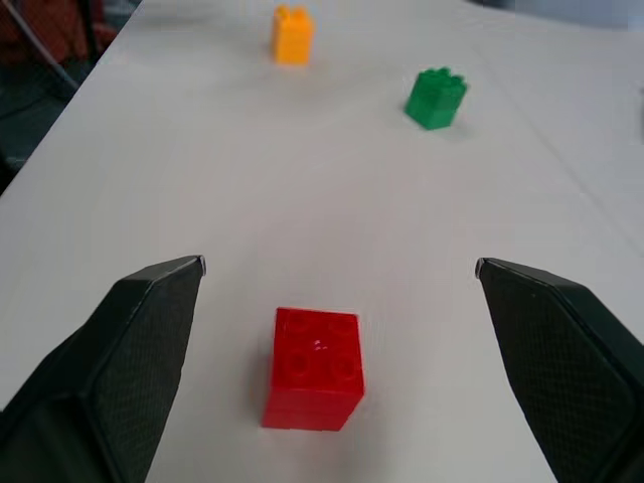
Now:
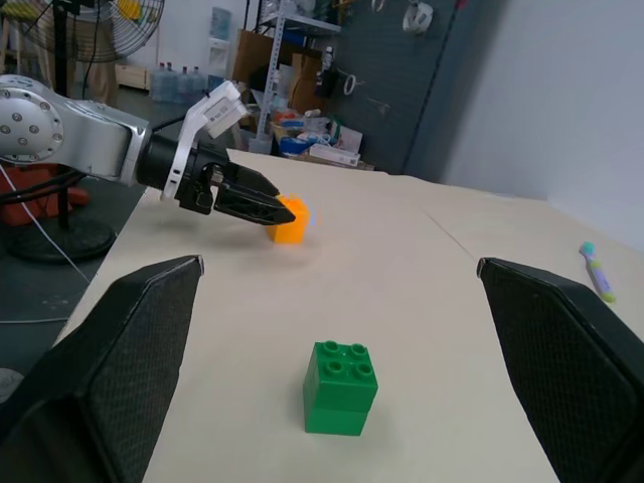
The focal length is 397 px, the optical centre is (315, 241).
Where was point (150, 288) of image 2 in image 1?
on the gripper
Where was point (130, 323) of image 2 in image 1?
on the gripper
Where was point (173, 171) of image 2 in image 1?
out of view
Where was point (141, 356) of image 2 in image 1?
on the gripper
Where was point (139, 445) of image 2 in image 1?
on the gripper
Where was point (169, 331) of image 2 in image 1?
on the gripper
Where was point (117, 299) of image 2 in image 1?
on the gripper
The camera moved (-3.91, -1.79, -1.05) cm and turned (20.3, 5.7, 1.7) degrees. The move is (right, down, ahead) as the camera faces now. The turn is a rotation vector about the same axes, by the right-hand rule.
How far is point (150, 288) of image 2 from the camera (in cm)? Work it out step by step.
Match in image 1: it moves with the camera, so can't triangulate
Depth ~ 7.2 cm
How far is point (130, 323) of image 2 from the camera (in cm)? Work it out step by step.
Match in image 1: it moves with the camera, so can't triangulate
Depth ~ 6.4 cm
